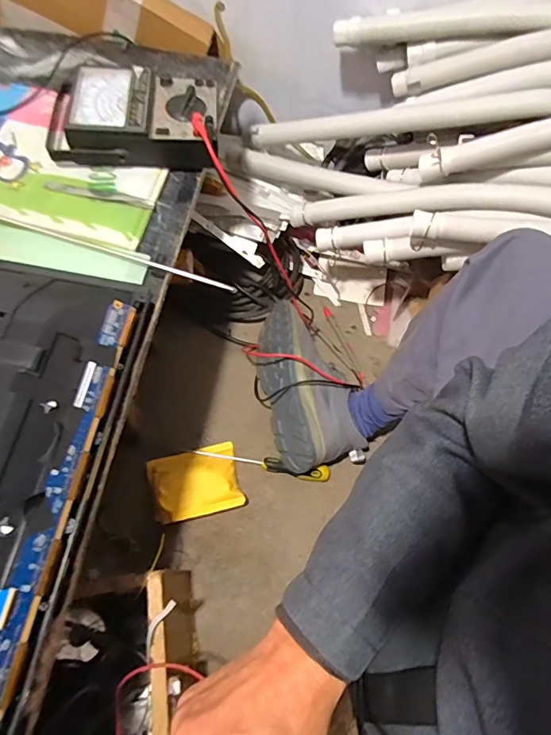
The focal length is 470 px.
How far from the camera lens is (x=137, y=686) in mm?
542

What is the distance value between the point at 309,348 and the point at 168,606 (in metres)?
0.390

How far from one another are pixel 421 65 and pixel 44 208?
51.2 cm

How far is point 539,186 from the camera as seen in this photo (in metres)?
0.601

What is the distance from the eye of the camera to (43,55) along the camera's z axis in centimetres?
62.3

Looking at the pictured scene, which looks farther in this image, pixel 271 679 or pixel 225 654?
pixel 225 654

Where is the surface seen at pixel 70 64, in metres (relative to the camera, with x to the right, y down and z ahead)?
(-0.267, -0.394, 0.611)

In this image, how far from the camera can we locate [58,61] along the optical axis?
61.4 cm

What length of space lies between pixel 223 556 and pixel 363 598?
39.5cm

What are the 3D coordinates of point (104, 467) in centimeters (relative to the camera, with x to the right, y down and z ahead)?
(-15.1, 8.9, 41.5)

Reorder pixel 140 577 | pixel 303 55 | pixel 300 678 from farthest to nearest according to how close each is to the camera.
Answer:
pixel 303 55
pixel 140 577
pixel 300 678

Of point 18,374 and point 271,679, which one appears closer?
point 271,679

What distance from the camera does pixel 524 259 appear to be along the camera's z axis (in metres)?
0.471

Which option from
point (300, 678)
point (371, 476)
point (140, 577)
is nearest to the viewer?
point (300, 678)

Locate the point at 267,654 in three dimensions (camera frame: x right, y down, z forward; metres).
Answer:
(-0.005, 0.185, 0.302)

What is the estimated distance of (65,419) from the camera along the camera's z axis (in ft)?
1.297

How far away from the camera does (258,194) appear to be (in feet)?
2.495

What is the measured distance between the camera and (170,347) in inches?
29.92

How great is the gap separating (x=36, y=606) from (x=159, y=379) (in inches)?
16.77

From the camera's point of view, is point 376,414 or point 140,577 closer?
point 140,577

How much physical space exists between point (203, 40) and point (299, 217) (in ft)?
0.869

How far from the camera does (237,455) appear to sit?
71.8 centimetres

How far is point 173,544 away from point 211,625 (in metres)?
0.116
